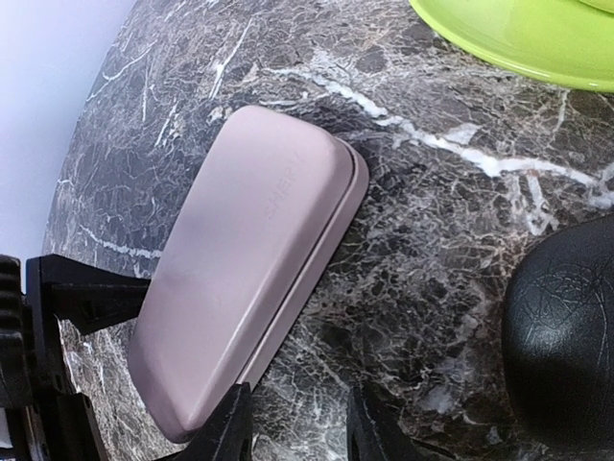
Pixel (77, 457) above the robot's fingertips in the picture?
no
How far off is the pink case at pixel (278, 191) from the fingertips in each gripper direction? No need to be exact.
left by 0 inches, then up by 2 inches, then forward by 2 inches
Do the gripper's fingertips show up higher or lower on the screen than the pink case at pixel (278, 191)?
lower
